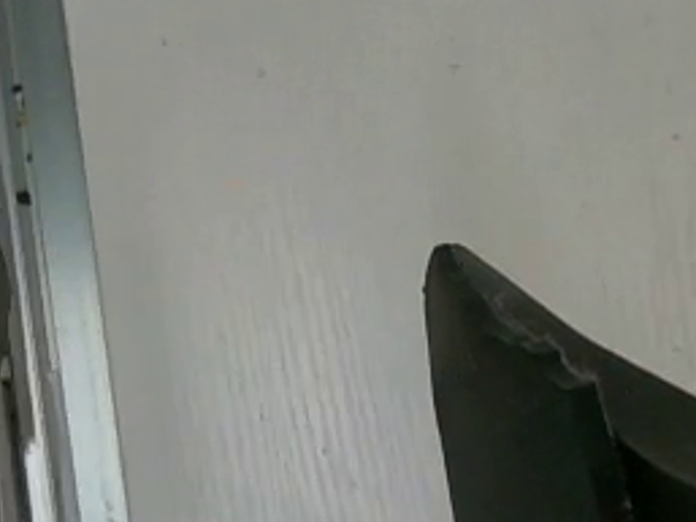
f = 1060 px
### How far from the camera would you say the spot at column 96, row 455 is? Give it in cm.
36.9 centimetres

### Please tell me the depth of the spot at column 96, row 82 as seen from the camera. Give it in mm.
371 millimetres

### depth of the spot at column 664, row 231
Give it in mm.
334 millimetres

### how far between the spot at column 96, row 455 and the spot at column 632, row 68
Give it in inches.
8.7 inches

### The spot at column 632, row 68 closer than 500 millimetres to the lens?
yes

